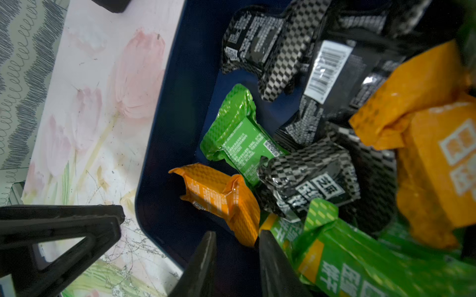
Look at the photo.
To bring the tool in line with the black packet near (x=314, y=172), nudge it right.
The gap between the jaw tips and the green packet near (x=237, y=140) is about 64 millimetres.
To aim directly at the black packet near (x=314, y=172), the end effector must shift, in its own camera frame, up.
Ignoring sideways offset, the orange packet near (x=219, y=193) is ahead of the fingertips along the approach axis by 30 millimetres.
Looking through the wrist camera, the vertical separation between the gripper's forward line and the orange packet near (x=219, y=193) is 7 millimetres up.
I need to move sideways to line up with the orange packet near (x=219, y=193), and the move is 12 millimetres to the left.
